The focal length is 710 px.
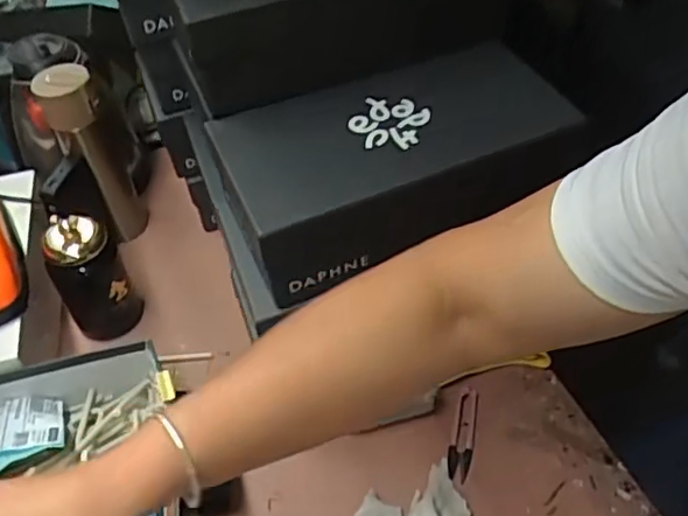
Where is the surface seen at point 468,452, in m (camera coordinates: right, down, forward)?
(0.124, 0.194, 0.707)

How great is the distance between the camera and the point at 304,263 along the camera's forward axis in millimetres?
582

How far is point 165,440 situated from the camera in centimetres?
35.9

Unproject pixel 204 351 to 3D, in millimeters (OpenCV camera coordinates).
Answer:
(-160, 108, 814)

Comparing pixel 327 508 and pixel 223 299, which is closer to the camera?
pixel 327 508

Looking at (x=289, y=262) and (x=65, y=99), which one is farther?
(x=65, y=99)

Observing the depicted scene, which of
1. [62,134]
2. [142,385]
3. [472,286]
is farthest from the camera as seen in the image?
[62,134]

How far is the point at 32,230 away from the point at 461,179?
0.53 metres

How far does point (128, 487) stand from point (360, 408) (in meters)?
0.13

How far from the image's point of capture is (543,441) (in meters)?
0.71

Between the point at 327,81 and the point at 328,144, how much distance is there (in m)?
0.12

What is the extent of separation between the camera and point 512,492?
681 millimetres

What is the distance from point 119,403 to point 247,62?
36.9 centimetres

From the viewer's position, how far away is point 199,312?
852 millimetres

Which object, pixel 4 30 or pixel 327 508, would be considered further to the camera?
pixel 4 30

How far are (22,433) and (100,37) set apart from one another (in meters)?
0.50

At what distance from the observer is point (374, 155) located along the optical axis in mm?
592

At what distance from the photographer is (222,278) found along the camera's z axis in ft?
2.91

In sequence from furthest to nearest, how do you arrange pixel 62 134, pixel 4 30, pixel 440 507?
pixel 4 30, pixel 62 134, pixel 440 507

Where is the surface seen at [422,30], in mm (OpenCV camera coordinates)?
(79, -228, 712)

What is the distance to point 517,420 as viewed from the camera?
0.72m

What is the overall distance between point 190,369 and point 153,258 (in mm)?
174

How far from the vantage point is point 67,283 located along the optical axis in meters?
0.77
